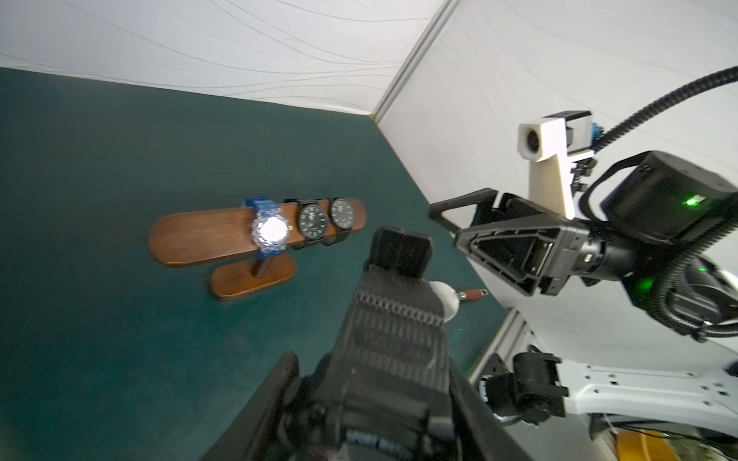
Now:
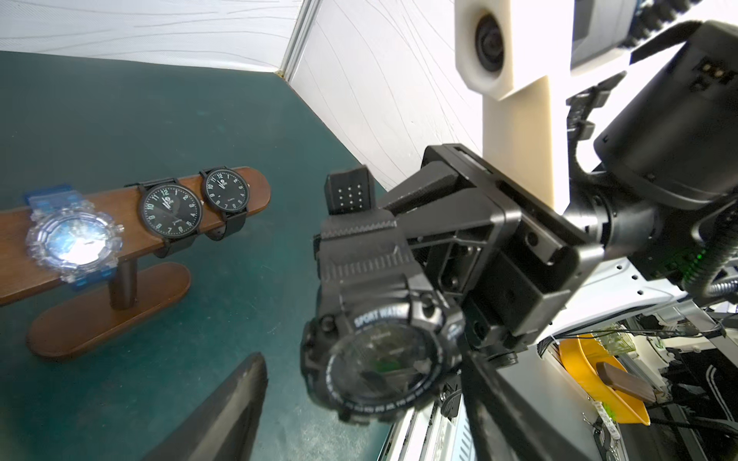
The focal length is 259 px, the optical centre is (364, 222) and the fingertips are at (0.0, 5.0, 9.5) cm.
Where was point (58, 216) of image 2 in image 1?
[267, 215]
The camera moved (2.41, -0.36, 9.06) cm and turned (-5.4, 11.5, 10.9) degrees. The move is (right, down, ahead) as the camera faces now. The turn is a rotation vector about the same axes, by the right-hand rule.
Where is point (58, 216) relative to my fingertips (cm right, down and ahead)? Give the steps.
Same point in image 1: (267, 215)
Lens distortion: small
With the camera's turn undone = (267, 215) rotated by (5.4, -11.5, -10.9) degrees = (200, 214)
Shift in x = 200 - 58 = 142 px
Pixels from centre = 200 - 364 = -164 px
Depth = (focal length * move right - pixels from centre * move ahead) / shift = (259 * 2.41 - (-164) * 9.06) / 142 = (624.19 - (-1485.84)) / 142 = 2110.03 / 142 = 14.9 cm
Right of the camera = (x - centre x) * depth / focal length = (58 - 364) * 14.9 / 259 = -17.6 cm
Down from the camera = (y - centre y) * depth / focal length = (216 - 222) * 14.9 / 259 = -0.3 cm
Offset = (right, down, depth) - fingertips = (-17.6, -0.3, 14.9) - (0.0, 5.0, 9.5) = (-17.6, -5.3, 5.4) cm
If I closed now, would that point be between the fingertips? no
